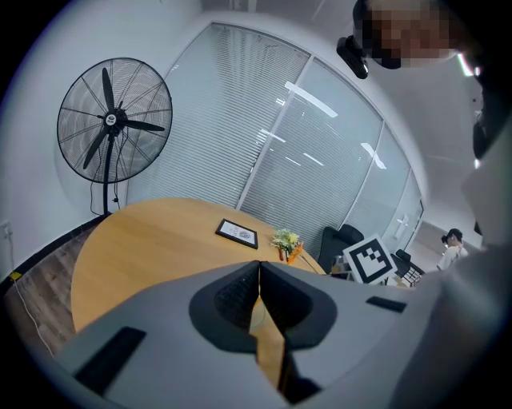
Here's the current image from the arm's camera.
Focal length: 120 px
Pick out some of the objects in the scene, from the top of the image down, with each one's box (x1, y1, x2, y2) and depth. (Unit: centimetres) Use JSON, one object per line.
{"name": "black office chair", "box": [318, 224, 364, 274], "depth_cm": 105.1}
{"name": "flower bouquet", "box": [271, 228, 303, 264], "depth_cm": 62.5}

